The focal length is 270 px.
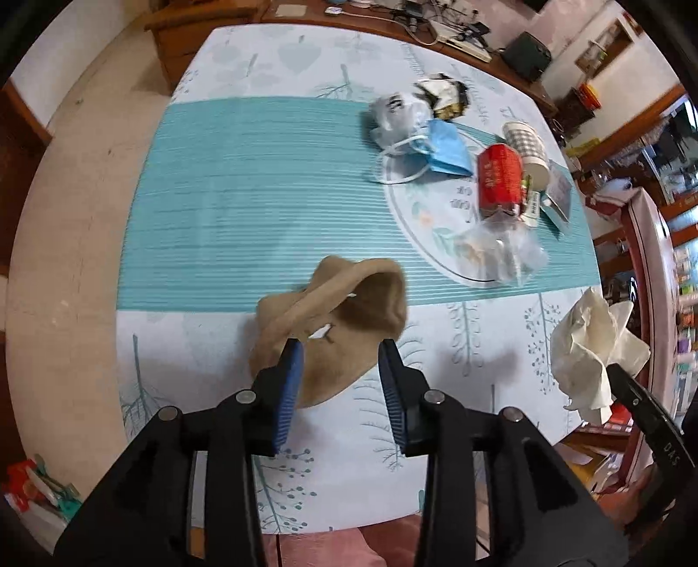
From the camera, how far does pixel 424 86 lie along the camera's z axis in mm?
237

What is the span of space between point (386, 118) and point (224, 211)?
0.168m

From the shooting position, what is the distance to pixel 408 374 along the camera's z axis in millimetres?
94

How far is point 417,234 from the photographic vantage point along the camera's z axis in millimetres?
235

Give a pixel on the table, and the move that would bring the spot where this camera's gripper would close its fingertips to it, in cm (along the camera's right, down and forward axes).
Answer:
[227, 196], offset (-9.8, -10.2, 7.5)

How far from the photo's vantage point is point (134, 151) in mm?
828

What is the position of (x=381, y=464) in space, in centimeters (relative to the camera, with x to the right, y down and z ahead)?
(3.3, 16.4, 18.8)

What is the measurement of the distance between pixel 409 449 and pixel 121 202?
4.010 ft

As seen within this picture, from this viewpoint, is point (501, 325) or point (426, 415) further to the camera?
point (501, 325)

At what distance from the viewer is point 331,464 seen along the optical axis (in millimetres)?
180

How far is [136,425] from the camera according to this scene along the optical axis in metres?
0.150

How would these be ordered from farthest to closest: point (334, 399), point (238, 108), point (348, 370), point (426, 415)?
point (238, 108)
point (334, 399)
point (348, 370)
point (426, 415)

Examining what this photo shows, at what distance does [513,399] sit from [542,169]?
0.274 metres

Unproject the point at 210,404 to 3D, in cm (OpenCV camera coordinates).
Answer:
(-10.3, 10.0, 17.1)

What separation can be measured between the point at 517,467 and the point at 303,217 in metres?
0.212

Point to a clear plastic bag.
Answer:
[497, 253]

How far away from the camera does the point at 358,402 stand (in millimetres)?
196

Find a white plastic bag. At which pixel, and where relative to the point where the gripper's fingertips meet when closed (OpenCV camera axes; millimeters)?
[395, 116], offset (48, -180, 80)

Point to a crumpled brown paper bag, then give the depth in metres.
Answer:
[344, 314], 0.181 metres

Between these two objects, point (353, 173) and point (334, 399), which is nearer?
point (334, 399)

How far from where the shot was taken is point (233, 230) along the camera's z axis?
0.202 meters
